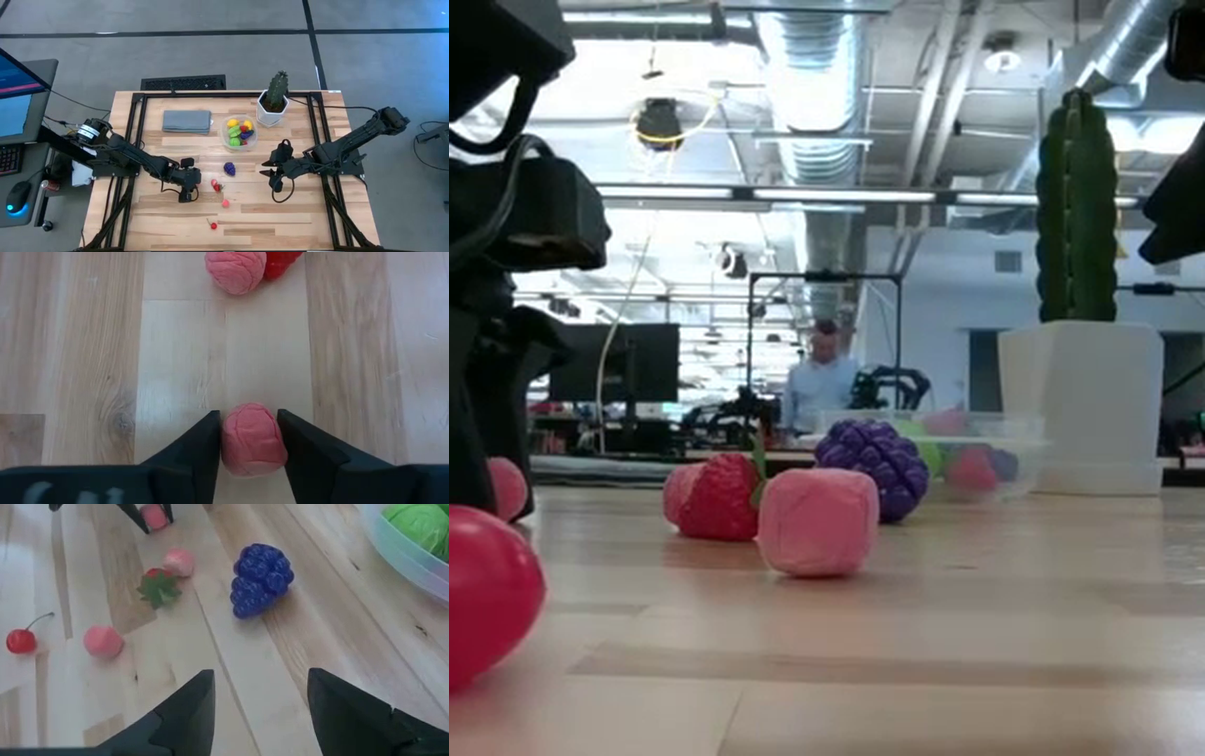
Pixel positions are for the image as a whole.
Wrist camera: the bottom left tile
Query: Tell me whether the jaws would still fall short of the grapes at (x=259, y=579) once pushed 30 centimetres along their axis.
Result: no
